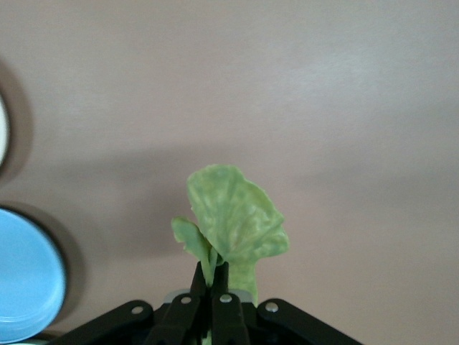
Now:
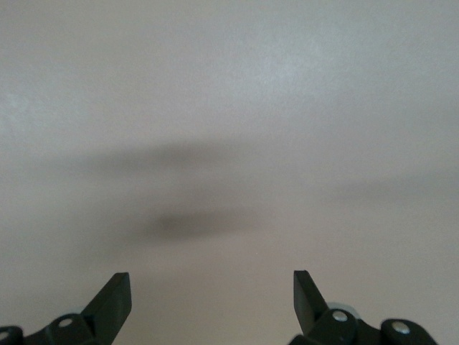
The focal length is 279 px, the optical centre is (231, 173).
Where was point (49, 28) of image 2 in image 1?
[220, 43]
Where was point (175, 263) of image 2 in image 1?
[321, 269]
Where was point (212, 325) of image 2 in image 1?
[351, 330]
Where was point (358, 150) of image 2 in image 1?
out of view
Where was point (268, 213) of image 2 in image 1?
[417, 217]
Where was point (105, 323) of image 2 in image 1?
on the gripper
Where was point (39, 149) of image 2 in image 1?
[198, 159]
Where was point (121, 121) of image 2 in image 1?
[282, 130]
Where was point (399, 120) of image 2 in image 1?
out of view
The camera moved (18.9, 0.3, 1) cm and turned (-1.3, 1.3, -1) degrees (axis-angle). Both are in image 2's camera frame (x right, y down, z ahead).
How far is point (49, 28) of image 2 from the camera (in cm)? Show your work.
Same point in image 1: (220, 43)
Lens distortion: small
Corrected for the turn = (220, 43) rotated by (1.3, -1.3, 1) degrees = (216, 35)
Disparity in x = 216 - 49 = 167 px
Pixels from centre = 216 - 231 = -15 px
Depth = (focal length * move right - pixels from centre * move ahead) / disparity = (279 * 18.9 - (-15) * 1) / 167 = (5273.1 - (-15)) / 167 = 5288.1 / 167 = 31.7 cm
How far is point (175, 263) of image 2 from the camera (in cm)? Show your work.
Same point in image 1: (321, 269)
Lens distortion: small
Corrected for the turn = (321, 269) rotated by (1.3, -1.3, 1) degrees = (312, 263)
Disparity in x = 312 - 175 = 137 px
Pixels from centre = 312 - 231 = 81 px
Depth = (focal length * move right - pixels from centre * move ahead) / disparity = (279 * 18.9 - 81 * 1) / 137 = (5273.1 - 81) / 137 = 5192.1 / 137 = 37.9 cm
